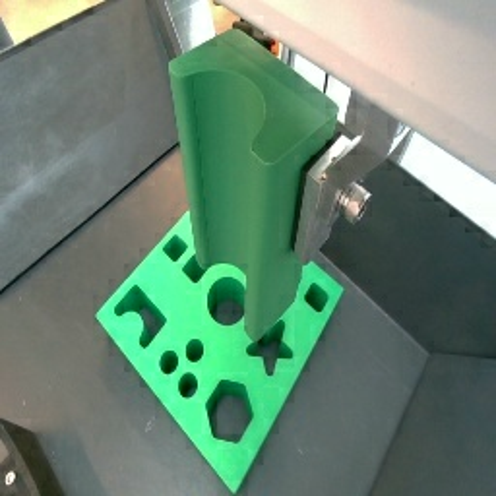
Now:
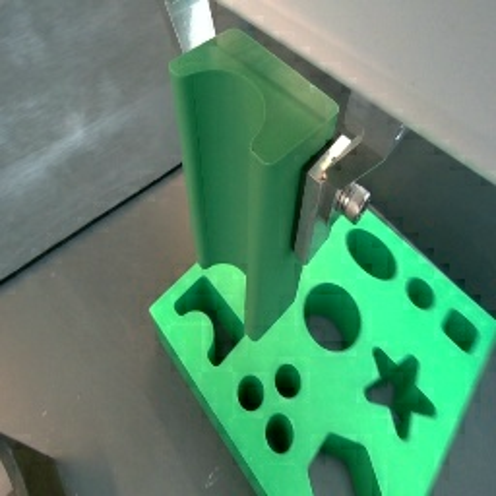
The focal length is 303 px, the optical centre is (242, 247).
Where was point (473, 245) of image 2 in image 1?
[335, 232]
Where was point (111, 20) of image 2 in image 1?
[48, 83]
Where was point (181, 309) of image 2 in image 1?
[119, 311]
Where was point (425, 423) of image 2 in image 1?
[285, 363]
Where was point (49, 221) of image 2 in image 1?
[12, 257]
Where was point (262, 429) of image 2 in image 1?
[176, 384]
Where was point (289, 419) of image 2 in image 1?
[194, 375]
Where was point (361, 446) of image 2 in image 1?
[242, 385]
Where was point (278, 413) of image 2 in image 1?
[187, 372]
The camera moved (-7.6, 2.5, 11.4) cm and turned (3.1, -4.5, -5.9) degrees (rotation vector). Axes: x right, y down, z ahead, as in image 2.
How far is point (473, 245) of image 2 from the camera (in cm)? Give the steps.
Same point in image 1: (335, 232)
Lens distortion: small
With the camera's turn undone = (335, 232) rotated by (-3.1, 4.5, 5.9) degrees = (362, 259)
Shift in x = 362 − 473 = -111 px
Pixels from centre = 362 − 242 = 120 px
Depth = (focal length × move right − pixels from centre × move ahead) ÷ shift = (303 × (-7.6) − 120 × 11.4) ÷ (-111) = (-2302.8 − 1368) ÷ (-111) = -3670.8 ÷ (-111) = 33.1 cm
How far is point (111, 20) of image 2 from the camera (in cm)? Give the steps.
Same point in image 1: (48, 83)
Lens distortion: small, but non-square pixels can throw off triangulation
Depth ≈ 38.5 cm
